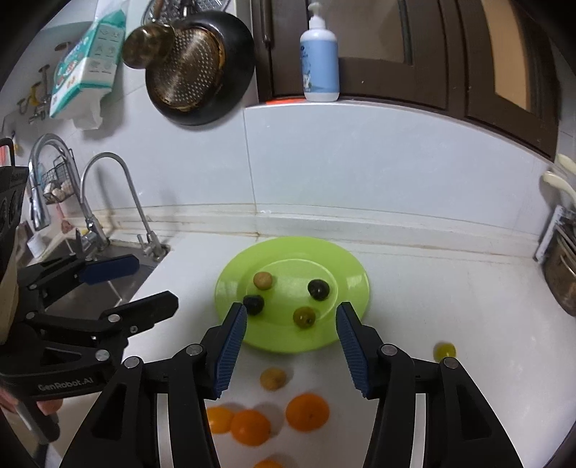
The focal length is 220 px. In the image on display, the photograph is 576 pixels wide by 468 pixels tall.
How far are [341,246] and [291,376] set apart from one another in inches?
9.91

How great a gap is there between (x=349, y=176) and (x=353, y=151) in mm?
44

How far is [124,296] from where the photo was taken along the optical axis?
32.9cm

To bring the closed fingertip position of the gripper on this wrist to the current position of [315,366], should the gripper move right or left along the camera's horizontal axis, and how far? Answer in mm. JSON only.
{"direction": "right", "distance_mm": 27}

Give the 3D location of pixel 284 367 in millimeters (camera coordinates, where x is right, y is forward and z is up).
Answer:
(-7, 227, -137)

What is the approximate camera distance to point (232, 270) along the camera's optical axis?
339mm

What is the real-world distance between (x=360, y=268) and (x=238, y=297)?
185 millimetres

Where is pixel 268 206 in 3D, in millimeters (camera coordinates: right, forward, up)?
(-43, 418, 79)

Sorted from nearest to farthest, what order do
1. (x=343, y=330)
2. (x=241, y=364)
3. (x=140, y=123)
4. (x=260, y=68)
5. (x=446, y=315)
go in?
1. (x=343, y=330)
2. (x=241, y=364)
3. (x=446, y=315)
4. (x=260, y=68)
5. (x=140, y=123)

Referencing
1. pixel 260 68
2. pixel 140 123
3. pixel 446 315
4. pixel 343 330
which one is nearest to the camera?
pixel 343 330

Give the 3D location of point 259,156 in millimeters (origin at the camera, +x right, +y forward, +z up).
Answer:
(-54, 359, 158)

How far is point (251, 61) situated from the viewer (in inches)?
9.80

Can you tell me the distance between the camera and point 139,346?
24.1cm

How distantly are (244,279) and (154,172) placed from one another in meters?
0.335

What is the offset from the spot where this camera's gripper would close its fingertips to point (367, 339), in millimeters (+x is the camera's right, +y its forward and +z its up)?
(31, -45, -2)

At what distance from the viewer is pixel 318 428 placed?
0.545 ft

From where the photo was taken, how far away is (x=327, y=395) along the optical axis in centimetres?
19.7

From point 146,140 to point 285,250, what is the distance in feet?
1.273

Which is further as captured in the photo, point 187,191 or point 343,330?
point 187,191

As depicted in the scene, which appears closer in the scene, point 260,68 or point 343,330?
point 343,330

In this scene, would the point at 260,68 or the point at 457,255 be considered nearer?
the point at 260,68

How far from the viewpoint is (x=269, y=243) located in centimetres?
38.6

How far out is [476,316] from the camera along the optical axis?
0.242 metres

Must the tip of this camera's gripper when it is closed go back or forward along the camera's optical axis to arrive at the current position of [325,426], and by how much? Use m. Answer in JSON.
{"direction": "forward", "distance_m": 0.038}

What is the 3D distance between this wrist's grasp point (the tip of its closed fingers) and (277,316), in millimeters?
163

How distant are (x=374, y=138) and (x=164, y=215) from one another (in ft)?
1.568

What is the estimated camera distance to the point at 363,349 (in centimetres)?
7.9
